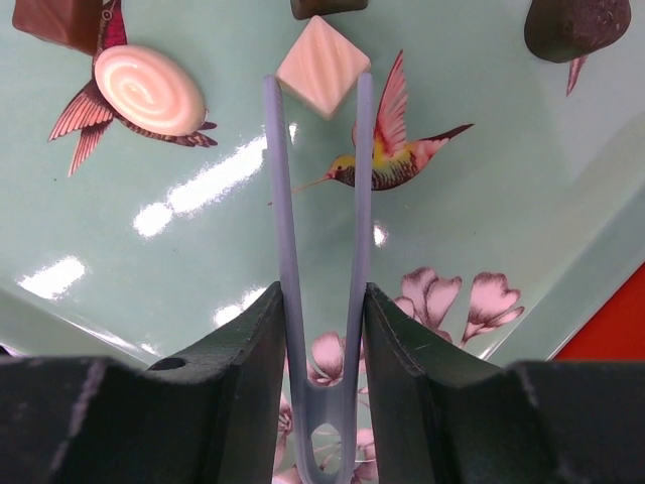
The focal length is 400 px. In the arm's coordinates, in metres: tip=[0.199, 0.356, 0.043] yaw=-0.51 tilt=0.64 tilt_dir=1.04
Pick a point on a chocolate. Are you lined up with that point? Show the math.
Chocolate: at (63, 22)
Where the gripper would land if lowered straight down: (323, 271)
Offset right in the image ~ -0.084 m
Offset up in the image ~ 0.092 m
Image right, in the arm's axes = (cos(yaw), sin(yaw)) = (cos(-0.51), sin(-0.51)) = (0.873, -0.488)
Image up, in the arm's axes = (-sin(yaw), cos(yaw)) = (0.488, 0.873)
Move = offset right * image right + offset up * image up = -0.084 * (0.873, -0.488) + 0.092 * (0.488, 0.873) = (-0.028, 0.121) m
Target = tip + move = (0.199, 0.356) + (-0.028, 0.121) = (0.171, 0.477) m
Length of the move = sqrt((-0.028)**2 + 0.121**2) = 0.124 m
Lined up (within 0.02 m)? 0.124 >= 0.02, so no
